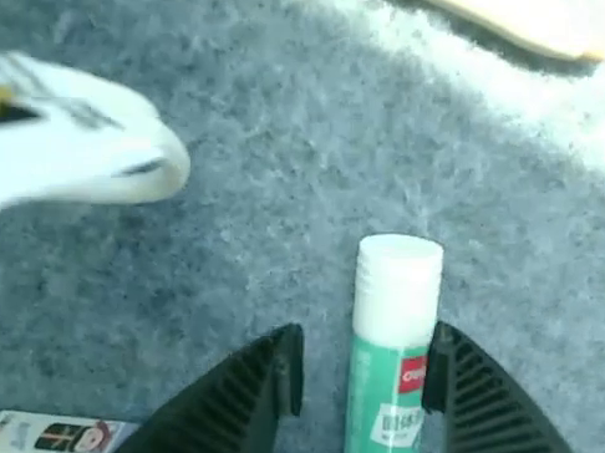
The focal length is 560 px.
**i need the depth for pixel (44, 365)
Use cm. A rough figure will do. Leave out the unit.**
16

**From pixel (416, 75), how far is the glue stick seen at (395, 280) in cm? A rough figure will do. Leave out the unit.**
5

**Let me know the depth of the glue stick seen at (395, 280). Use cm. A rough figure will do. Leave out the unit.**
12

**Of pixel (488, 396) and pixel (276, 452), which lies nearer to the camera?**
pixel (488, 396)

**Please report the distance between the lens and pixel (416, 75). Use cm. A rough figure will do. Leave out the unit.**
13

**I need to know which is nearer the camera, pixel (436, 278) or pixel (464, 397).**
pixel (464, 397)

**how far is it pixel (44, 365) to pixel (379, 98)
Use cm. A rough figure will do. Leave out the unit.**
11

